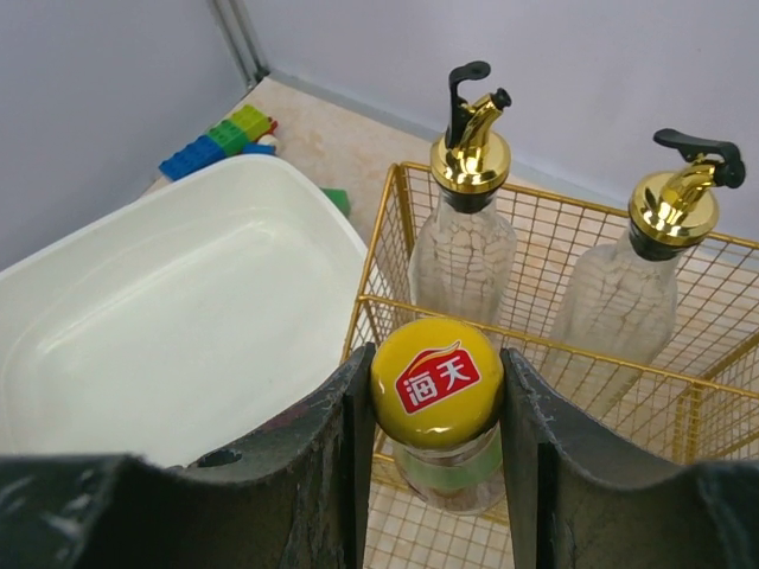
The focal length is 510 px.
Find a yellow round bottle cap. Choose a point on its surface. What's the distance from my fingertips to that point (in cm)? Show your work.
Where the fingertips would meet: at (440, 359), depth ≈ 14.9 cm
Yellow round bottle cap: at (434, 368), depth ≈ 12.1 cm
Ahead = object depth − fingertip depth = 12.1 − 14.9 = -2.8 cm
Right of the fingertips ≈ -0.1 cm
Down from the fingertips ≈ -0.2 cm
Distance = √(ahead² + right² + down²) = √((-2.8)² + (-0.1)² + (-0.2)²) = 2.8 cm
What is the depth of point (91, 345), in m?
0.50
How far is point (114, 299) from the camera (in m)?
0.52
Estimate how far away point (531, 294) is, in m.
0.52
